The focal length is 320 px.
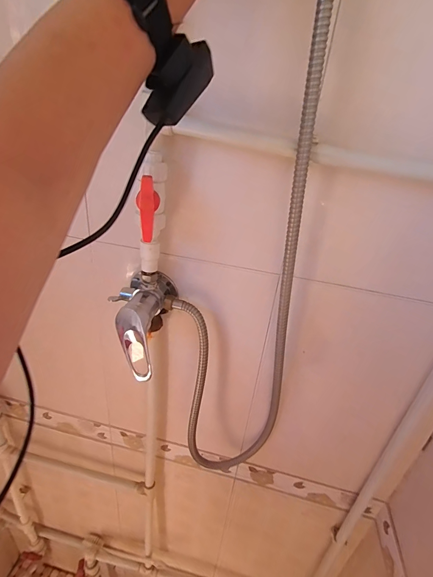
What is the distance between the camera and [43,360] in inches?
26.38

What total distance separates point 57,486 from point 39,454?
0.698 feet

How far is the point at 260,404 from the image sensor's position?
0.579 metres

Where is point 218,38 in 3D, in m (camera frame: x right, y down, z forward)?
(0.002, -0.273, 0.344)

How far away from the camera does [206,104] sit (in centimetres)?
37.7

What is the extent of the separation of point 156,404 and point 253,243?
382 millimetres

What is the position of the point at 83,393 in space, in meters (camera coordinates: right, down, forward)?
(-0.300, 0.236, 0.709)

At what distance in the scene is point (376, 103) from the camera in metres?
0.360

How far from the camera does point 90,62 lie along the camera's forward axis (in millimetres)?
188

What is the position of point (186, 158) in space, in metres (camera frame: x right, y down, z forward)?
(-0.039, -0.170, 0.412)

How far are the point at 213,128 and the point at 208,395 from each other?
47.3 centimetres

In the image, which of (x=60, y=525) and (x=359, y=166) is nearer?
(x=359, y=166)

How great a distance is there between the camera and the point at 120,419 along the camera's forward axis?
0.718 m

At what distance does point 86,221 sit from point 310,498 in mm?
717

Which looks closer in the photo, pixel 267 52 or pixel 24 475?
pixel 267 52

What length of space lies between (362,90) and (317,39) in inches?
3.61

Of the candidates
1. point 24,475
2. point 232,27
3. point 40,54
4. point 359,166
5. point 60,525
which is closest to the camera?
point 40,54

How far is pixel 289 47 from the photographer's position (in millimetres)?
351

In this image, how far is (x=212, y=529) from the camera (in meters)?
0.852

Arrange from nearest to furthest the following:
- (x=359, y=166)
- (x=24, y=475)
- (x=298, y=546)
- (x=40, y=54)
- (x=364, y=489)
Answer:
1. (x=40, y=54)
2. (x=359, y=166)
3. (x=364, y=489)
4. (x=298, y=546)
5. (x=24, y=475)

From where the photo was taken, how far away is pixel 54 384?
0.705 meters

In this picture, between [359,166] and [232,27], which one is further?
[359,166]

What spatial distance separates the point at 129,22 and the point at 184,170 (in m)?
0.222
